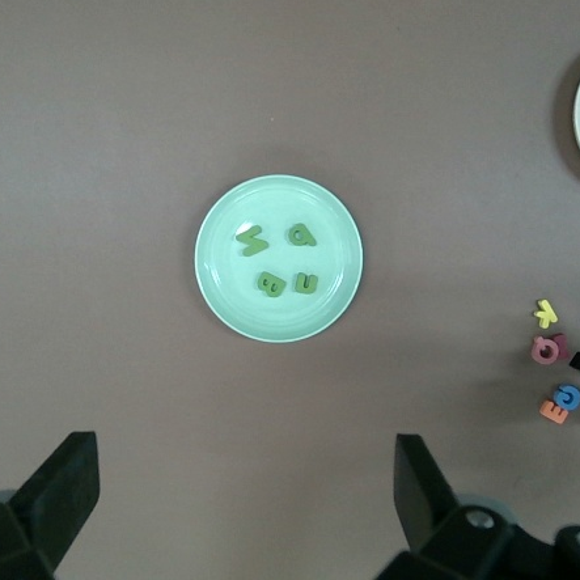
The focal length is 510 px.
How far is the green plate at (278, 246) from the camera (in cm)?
60.5
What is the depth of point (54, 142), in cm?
60.4
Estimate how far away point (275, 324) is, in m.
0.62
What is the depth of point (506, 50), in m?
0.62
